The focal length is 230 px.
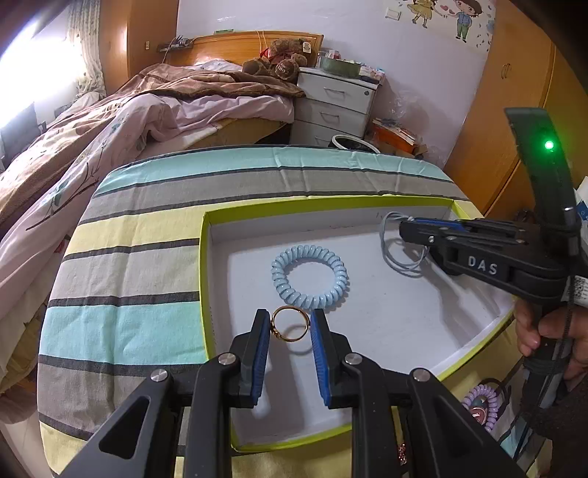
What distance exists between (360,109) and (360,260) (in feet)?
3.46

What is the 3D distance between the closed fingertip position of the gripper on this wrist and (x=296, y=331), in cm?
1.4

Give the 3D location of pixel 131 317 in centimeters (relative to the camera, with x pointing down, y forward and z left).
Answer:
(4.2, 12.4, 11.2)

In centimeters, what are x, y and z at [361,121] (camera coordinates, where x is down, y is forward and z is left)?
(-68.1, 94.3, -34.6)

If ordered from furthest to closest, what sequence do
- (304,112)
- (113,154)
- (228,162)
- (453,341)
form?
(304,112), (113,154), (228,162), (453,341)

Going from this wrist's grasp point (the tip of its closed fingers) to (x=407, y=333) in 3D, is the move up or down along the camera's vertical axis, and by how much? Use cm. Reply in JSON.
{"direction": "down", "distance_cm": 2.1}

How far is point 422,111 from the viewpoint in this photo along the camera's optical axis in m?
1.06

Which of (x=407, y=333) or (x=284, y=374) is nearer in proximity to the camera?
(x=284, y=374)

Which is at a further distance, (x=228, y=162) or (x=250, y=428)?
(x=228, y=162)

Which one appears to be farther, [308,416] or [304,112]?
[304,112]

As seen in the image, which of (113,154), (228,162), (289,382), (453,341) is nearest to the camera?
(289,382)

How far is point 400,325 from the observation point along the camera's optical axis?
0.15 metres

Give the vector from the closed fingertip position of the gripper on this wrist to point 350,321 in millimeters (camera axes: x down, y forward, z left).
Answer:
(9, 15, -40)

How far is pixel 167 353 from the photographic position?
11.6 centimetres

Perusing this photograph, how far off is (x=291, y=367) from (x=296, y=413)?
0.095 feet

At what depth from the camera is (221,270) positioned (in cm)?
15.9

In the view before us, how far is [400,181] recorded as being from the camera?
0.29 meters

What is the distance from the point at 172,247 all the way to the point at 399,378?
0.582 feet

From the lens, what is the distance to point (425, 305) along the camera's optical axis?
0.526ft

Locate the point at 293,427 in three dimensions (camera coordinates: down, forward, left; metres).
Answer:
(0.094, 0.100, -0.001)

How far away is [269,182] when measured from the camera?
9.31 inches

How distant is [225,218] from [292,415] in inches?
5.48

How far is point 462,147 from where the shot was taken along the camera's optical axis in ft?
3.18

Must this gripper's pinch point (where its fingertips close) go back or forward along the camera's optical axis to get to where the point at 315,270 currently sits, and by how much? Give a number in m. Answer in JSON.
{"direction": "forward", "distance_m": 0.038}

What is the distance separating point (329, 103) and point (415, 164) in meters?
0.85

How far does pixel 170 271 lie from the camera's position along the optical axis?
6.03 inches

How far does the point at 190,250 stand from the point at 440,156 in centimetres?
169.1
